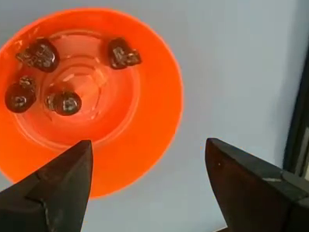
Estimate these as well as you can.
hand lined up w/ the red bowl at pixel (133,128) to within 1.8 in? Yes
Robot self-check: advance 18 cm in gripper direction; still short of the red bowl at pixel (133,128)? No
